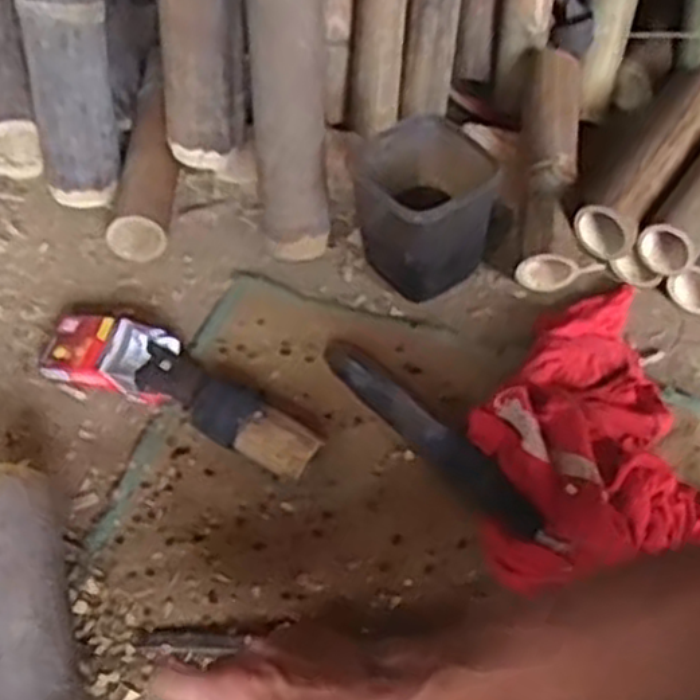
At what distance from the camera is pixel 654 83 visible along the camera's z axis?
107.1cm

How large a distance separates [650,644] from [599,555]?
26.5 centimetres

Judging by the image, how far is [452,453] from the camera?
30.99 inches

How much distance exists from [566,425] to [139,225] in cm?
42.8

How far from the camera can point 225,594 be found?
2.415 ft

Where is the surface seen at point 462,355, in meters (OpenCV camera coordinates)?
(0.102, 0.006, 0.881)

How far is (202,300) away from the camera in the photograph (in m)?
0.937

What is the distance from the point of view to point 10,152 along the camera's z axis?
3.339 ft

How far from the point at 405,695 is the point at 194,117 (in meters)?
0.589

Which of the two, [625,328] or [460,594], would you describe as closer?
[460,594]

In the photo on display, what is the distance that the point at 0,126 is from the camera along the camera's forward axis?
0.994 metres

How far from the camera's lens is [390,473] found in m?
0.800

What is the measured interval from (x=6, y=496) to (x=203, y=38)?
0.434 meters

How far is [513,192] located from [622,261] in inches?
5.13

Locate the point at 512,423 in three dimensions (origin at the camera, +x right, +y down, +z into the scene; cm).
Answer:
(12.9, 5.9, 76.9)

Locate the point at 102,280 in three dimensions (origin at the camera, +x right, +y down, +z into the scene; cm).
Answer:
(-22.1, -6.0, 93.5)

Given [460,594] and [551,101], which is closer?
[460,594]

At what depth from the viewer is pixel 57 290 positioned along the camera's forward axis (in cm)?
93.5

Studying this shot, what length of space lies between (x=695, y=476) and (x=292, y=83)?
0.477 metres

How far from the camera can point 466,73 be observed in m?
1.097
